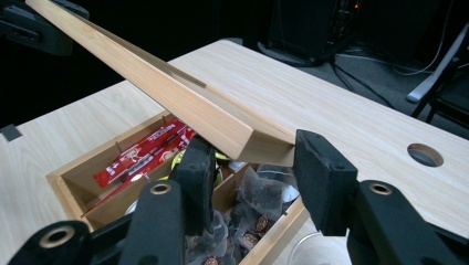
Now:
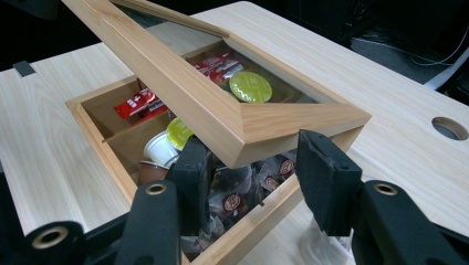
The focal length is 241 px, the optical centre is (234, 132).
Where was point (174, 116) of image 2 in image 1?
[152, 179]
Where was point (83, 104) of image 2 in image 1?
[63, 175]
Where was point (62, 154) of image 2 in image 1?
[47, 221]
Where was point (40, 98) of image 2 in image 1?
[26, 163]
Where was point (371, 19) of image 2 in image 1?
[351, 35]
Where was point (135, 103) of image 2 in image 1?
[114, 170]
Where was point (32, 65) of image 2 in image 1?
[19, 128]
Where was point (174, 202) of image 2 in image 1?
on the gripper
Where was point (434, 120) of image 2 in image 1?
[410, 147]
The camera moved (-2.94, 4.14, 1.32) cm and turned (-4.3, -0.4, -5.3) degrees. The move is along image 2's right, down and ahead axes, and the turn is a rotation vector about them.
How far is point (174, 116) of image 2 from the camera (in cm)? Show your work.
Same point in image 1: (152, 179)
Lens distortion: small
Corrected for the turn = (152, 179) rotated by (4.3, 0.4, 5.3) degrees = (152, 153)
Parallax in y = 153 - 116 = 37 px
Pixels from centre = 153 - 132 = 21 px
Depth = (focal length · move down - pixels from centre · move ahead) / parallax = (241 · 4.14 - 21 · 1.32) / 37 = (997.74 - 27.72) / 37 = 970.02 / 37 = 26.2 cm
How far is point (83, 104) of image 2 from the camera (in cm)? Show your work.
Same point in image 1: (63, 175)
Lens distortion: small
Corrected for the turn = (63, 175) rotated by (4.3, 0.4, 5.3) degrees = (65, 141)
Parallax in y = 141 - 104 = 37 px
Pixels from centre = 141 - 132 = 9 px
Depth = (focal length · move down - pixels from centre · move ahead) / parallax = (241 · 4.14 - 9 · 1.32) / 37 = (997.74 - 11.88) / 37 = 985.86 / 37 = 26.6 cm
